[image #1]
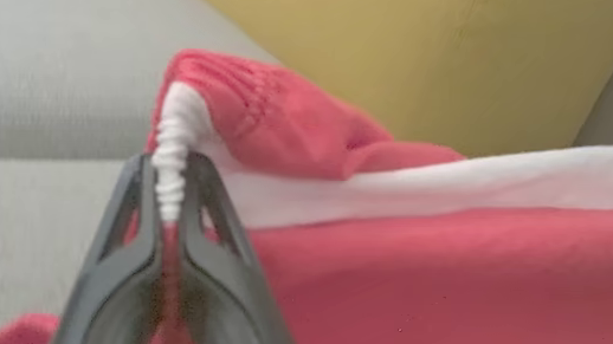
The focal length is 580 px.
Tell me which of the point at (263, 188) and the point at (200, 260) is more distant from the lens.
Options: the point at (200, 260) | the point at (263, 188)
the point at (263, 188)
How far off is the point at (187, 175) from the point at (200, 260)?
2.1 centimeters
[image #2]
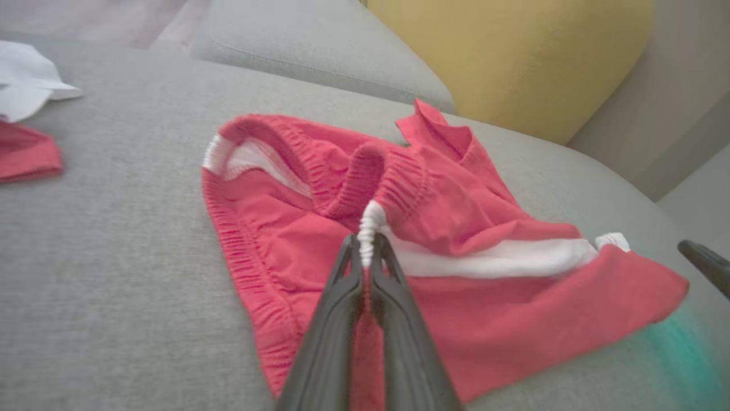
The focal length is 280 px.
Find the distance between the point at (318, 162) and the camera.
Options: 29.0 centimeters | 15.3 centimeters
15.3 centimeters
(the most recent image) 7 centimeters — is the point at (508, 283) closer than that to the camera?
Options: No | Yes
No
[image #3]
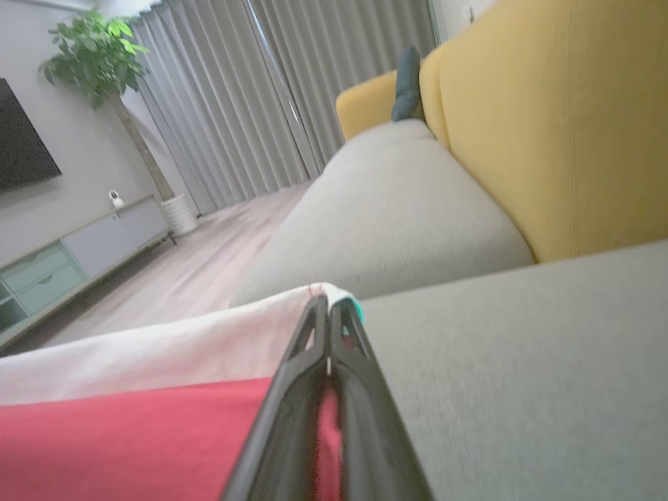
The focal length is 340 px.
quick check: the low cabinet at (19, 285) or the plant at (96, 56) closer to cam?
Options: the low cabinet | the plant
the low cabinet
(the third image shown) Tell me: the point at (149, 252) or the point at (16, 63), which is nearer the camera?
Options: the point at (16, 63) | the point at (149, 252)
the point at (16, 63)
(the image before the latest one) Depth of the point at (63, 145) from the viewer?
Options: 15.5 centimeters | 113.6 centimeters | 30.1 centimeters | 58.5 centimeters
15.5 centimeters
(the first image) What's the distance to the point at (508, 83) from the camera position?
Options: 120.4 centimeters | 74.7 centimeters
74.7 centimeters
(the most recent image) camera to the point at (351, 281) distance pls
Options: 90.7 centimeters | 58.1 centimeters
58.1 centimeters
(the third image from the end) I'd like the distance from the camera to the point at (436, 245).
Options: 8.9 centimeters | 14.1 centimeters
14.1 centimeters
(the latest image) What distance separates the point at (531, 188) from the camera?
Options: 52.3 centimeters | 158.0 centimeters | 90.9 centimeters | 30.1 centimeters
52.3 centimeters
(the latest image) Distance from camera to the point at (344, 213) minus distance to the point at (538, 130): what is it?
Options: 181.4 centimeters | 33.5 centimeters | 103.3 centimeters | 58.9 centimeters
33.5 centimeters
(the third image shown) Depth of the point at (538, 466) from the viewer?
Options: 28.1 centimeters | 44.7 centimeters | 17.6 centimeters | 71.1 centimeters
17.6 centimeters
